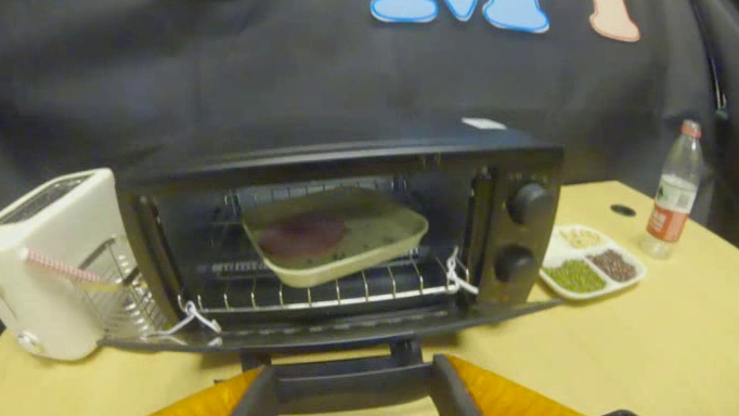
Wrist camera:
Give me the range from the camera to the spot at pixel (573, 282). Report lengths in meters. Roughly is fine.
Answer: about 0.35 meters
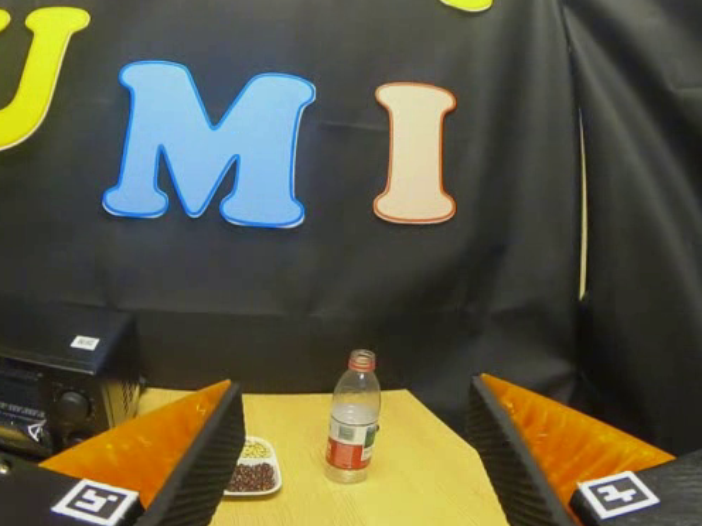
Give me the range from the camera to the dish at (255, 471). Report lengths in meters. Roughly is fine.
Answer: about 0.53 meters
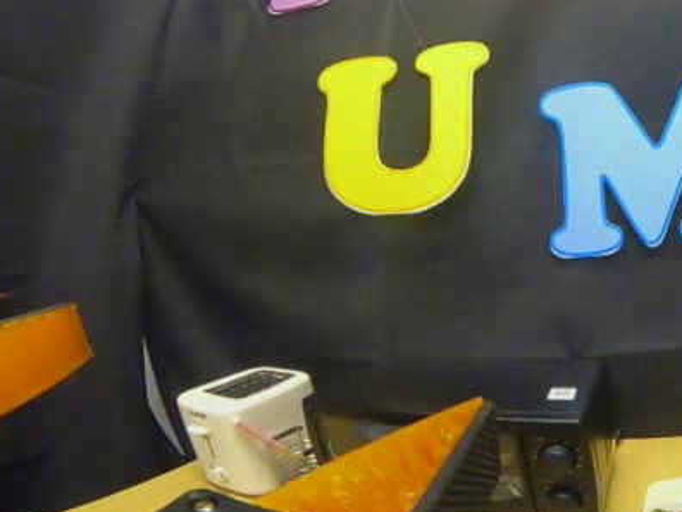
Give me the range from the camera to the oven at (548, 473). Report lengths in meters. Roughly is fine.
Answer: about 0.50 meters
